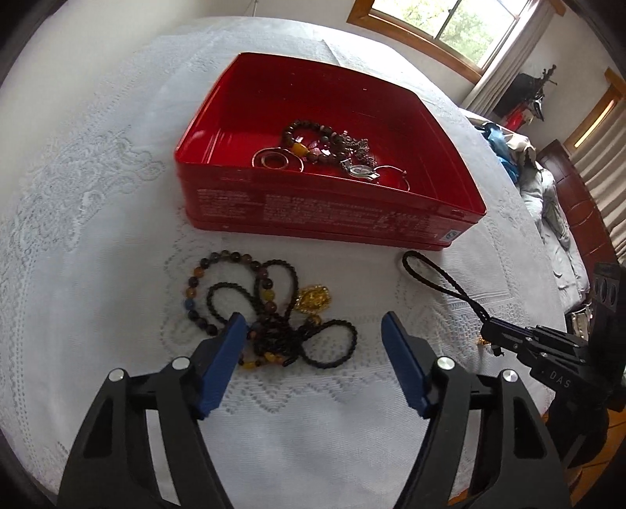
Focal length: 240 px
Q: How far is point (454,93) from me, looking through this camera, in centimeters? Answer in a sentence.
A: The camera is separated from point (454,93) by 168.8 centimeters.
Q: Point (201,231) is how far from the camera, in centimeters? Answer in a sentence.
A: From the viewpoint of this photo, point (201,231) is 17.1 centimeters away.
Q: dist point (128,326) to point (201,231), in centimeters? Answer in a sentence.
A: The direct distance between point (128,326) and point (201,231) works out to 9.2 centimeters.
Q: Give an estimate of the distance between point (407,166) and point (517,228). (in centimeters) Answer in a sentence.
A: As the crow flies, point (407,166) to point (517,228) is 25.5 centimeters.
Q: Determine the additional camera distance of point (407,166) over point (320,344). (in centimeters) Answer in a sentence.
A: Subtracting the depth of point (320,344) from that of point (407,166) gives 12.0 centimeters.
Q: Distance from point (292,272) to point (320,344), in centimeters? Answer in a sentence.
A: In the real scene, point (320,344) and point (292,272) are separated by 5.4 centimeters, point to point.
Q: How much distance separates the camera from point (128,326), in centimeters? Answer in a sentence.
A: The distance from the camera to point (128,326) is 12.5 centimeters.
